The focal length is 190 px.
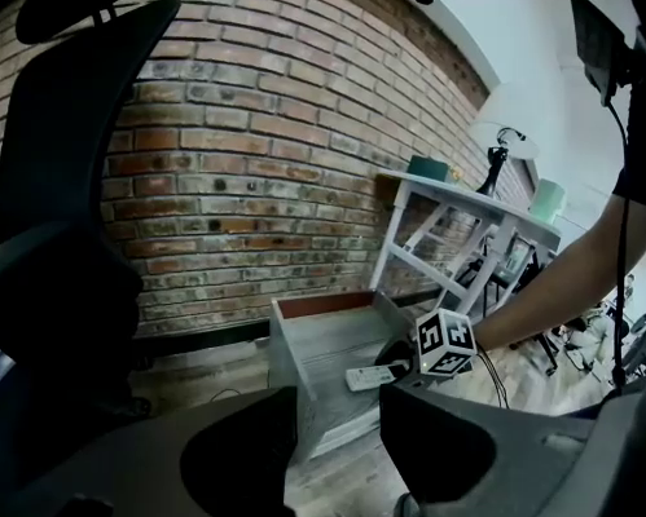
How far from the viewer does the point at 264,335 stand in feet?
2.637

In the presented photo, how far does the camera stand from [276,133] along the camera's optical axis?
520 millimetres

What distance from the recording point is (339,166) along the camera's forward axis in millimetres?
645

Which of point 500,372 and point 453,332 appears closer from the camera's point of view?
point 453,332

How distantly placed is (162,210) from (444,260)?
5.122 feet

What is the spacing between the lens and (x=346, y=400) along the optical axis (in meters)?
0.297

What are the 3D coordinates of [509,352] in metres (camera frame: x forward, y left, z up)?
(0.961, -1.354, -0.638)

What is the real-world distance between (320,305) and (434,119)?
0.911 metres

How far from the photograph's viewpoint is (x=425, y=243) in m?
1.086

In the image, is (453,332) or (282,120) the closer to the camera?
(453,332)

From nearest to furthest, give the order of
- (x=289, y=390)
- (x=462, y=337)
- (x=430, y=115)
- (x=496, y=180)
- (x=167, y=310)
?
(x=289, y=390) → (x=462, y=337) → (x=496, y=180) → (x=167, y=310) → (x=430, y=115)

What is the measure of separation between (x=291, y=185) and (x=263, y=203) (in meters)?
0.104

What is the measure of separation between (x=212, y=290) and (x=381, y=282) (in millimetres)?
819

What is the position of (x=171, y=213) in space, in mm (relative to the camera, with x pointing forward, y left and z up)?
(481, 418, 135)

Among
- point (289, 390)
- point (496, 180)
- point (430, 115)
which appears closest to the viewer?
point (289, 390)

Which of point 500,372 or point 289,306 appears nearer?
point 289,306

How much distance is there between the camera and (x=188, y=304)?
60.4cm

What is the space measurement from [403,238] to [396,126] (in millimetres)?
519

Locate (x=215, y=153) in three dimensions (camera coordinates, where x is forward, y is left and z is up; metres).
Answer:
(0.474, 0.284, 0.286)

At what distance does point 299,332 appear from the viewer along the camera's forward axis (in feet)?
1.439

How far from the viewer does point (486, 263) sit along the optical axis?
0.399m

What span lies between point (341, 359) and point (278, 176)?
533 mm

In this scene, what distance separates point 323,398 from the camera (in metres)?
0.294
